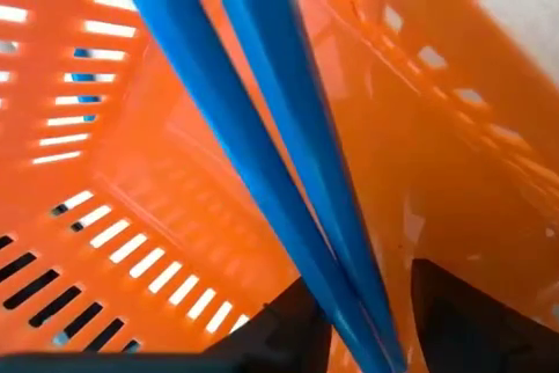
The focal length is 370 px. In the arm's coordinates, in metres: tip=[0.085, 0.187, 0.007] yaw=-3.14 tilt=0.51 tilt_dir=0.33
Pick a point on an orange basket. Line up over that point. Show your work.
Orange basket: at (103, 220)
Going straight down, the gripper lands at: (396, 237)
Offset right in the picture ≈ -0.119 m
Offset up in the picture ≈ -0.013 m (measured parallel to the ground, though from here the point appears above the landing spot)
Picture right, in the arm's axes = (cos(yaw), sin(yaw)) = (cos(-3.14), sin(-3.14)) = (-1.000, -0.002)
Picture up, in the arm's axes = (-sin(yaw), cos(yaw)) = (0.002, -1.000)
Move = offset right × picture right + offset up × picture up = -0.119 × (-1.000, -0.002) + (-0.013) × (0.002, -1.000) = (0.119, 0.013) m
New position = tip + move = (0.085, 0.187) + (0.119, 0.013) = (0.204, 0.200) m
Length of the move = √(0.119² + 0.013²) = 0.120 m
Lined up before moving (within 0.02 m)? 0.120 ≥ 0.02, so no
